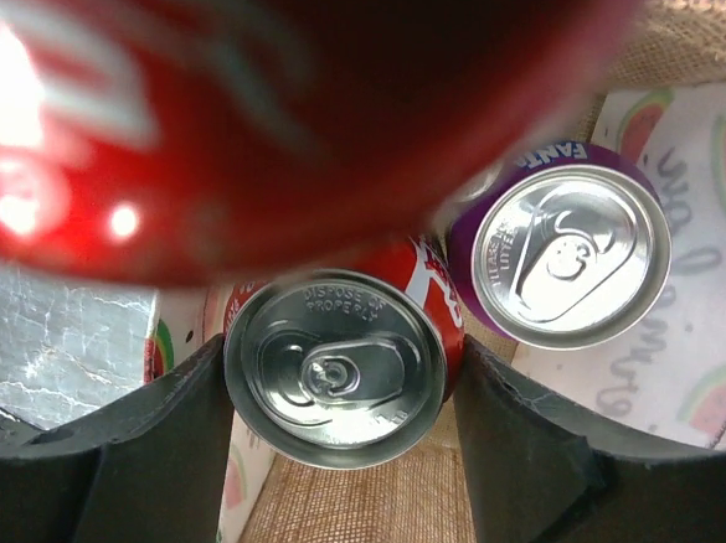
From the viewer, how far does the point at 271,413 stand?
11.3 cm

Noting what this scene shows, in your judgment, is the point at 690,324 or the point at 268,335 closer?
the point at 268,335

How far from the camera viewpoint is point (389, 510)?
209 mm

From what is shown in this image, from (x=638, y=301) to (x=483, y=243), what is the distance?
0.156ft

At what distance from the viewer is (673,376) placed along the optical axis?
15.5 cm

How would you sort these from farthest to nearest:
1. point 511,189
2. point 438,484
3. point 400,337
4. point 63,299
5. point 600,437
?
point 63,299 > point 438,484 > point 511,189 > point 400,337 > point 600,437

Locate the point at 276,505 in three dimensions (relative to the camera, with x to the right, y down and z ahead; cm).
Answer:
(-3.6, 9.8, 19.9)

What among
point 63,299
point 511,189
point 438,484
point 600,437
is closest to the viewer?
point 600,437

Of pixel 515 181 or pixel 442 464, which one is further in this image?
pixel 442 464

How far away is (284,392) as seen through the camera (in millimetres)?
112

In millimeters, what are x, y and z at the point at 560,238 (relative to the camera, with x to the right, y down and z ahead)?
(55, -9, 137)

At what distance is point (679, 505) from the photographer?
0.144 ft

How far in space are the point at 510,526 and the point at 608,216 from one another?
0.091 m

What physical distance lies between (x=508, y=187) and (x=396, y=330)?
0.056 m

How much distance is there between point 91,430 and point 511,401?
6.9cm

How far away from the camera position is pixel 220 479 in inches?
3.95

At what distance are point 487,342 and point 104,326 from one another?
0.761 ft

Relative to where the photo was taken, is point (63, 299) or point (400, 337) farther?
point (63, 299)

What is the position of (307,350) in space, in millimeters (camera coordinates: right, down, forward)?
(-13, 18, 109)

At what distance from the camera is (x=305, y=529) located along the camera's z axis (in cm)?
18.8

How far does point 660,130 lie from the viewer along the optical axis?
16.4cm

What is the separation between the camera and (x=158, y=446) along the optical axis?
70 millimetres

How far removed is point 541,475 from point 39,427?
0.373 m
